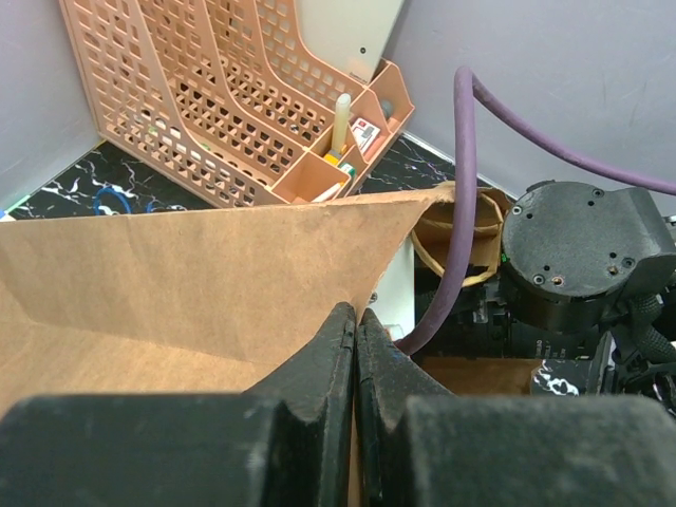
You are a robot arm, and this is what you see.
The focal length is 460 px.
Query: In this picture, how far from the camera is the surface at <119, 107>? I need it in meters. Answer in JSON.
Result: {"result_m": 0.54}
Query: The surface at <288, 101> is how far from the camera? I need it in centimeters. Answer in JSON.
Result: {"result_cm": 67}
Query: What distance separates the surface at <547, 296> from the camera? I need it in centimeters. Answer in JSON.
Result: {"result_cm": 19}
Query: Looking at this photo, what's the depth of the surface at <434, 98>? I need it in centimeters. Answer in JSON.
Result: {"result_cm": 72}
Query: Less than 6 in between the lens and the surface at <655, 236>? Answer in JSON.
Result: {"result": false}
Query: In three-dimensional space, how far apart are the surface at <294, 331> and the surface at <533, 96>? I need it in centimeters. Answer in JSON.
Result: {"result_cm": 61}
